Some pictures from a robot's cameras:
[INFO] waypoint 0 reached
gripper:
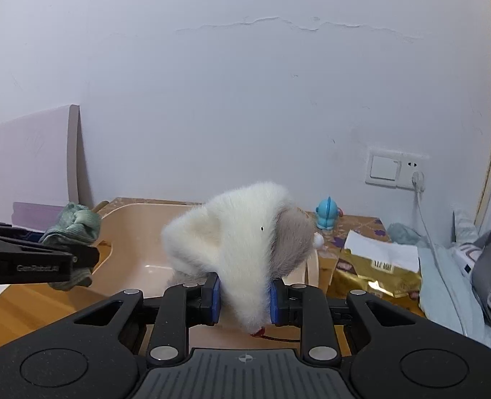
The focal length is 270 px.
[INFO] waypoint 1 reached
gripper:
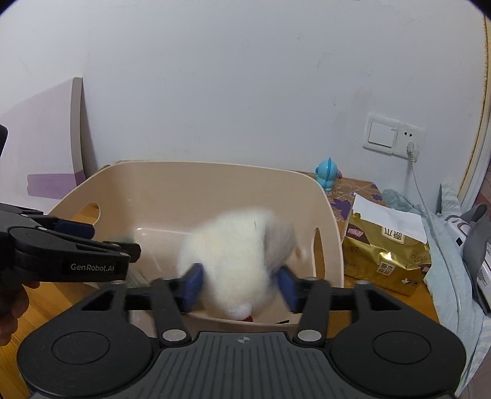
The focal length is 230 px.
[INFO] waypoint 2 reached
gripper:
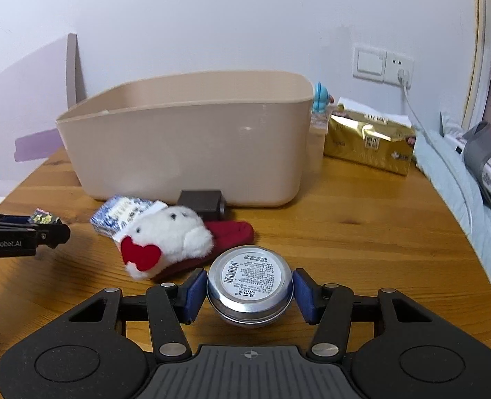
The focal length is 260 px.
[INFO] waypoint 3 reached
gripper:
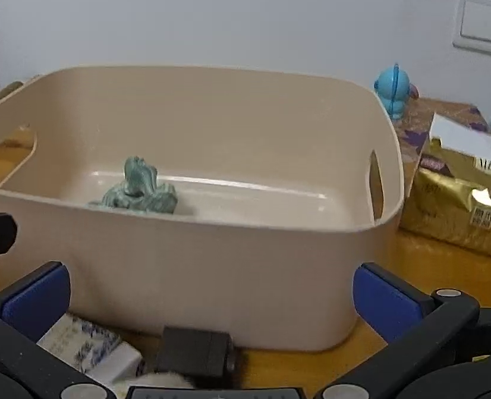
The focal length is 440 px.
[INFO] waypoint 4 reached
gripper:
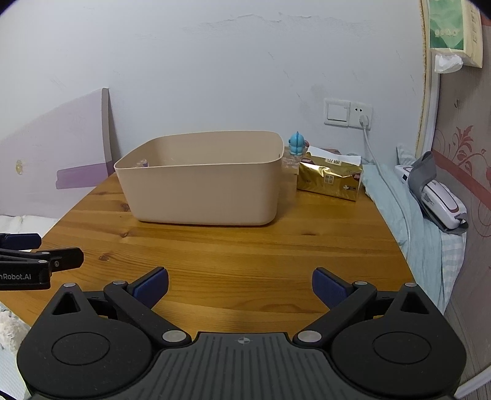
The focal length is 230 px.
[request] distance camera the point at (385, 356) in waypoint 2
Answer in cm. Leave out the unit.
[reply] 4.7
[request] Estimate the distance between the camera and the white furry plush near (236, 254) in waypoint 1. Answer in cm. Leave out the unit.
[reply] 12.3
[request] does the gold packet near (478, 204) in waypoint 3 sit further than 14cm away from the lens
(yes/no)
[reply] yes
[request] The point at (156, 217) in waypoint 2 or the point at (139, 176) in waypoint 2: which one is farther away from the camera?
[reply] point at (139, 176) in waypoint 2
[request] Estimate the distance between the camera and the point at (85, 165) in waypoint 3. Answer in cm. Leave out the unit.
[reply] 43.2
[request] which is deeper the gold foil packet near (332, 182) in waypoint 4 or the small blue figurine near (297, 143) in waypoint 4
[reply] small blue figurine
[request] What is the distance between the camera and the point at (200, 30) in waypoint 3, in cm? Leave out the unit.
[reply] 62.5
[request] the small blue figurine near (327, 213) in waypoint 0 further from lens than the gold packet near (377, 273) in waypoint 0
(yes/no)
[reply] yes
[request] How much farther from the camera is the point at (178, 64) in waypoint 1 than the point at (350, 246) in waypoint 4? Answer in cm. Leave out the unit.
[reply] 11.0
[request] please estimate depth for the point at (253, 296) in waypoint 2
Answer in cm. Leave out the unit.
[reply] 12.1
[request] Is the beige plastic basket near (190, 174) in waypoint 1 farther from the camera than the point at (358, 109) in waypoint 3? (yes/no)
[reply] no
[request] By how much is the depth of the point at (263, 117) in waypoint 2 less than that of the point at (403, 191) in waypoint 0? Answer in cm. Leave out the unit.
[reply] 40.3
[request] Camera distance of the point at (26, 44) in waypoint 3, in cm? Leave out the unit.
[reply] 67.4
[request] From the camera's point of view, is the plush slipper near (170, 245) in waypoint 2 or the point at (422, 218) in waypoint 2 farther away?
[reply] point at (422, 218) in waypoint 2
